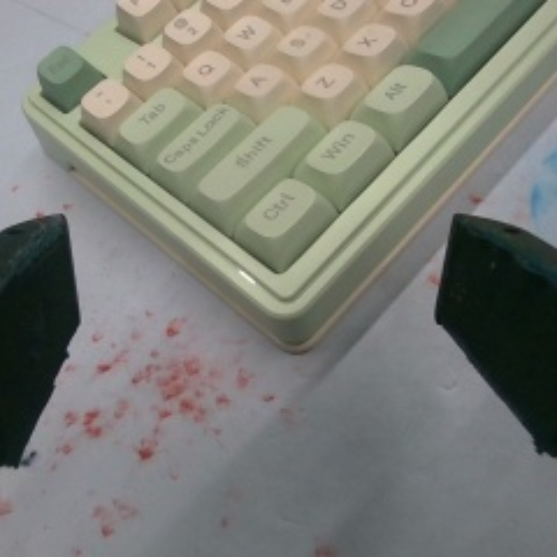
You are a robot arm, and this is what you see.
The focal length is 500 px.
> Would the Ctrl key at pixel [291, 214] go between two walls 5 centimetres apart?
A: Yes
B: No
A: Yes
> Calculate the distance from the keyboard at pixel [277, 126] to the long green spacebar at pixel [476, 29].
A: 10 centimetres
B: 2 centimetres
C: 6 centimetres
D: 4 centimetres
C: 6 centimetres
